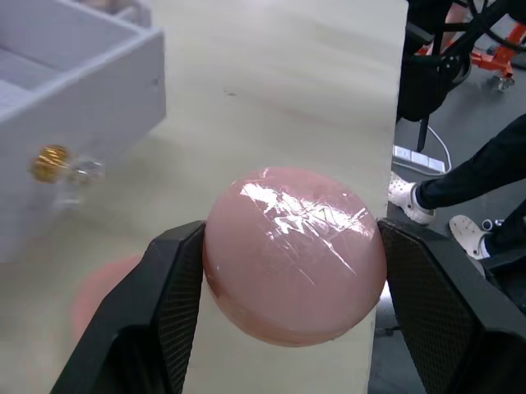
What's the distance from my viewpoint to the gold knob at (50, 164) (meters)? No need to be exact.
0.12 m from the camera.
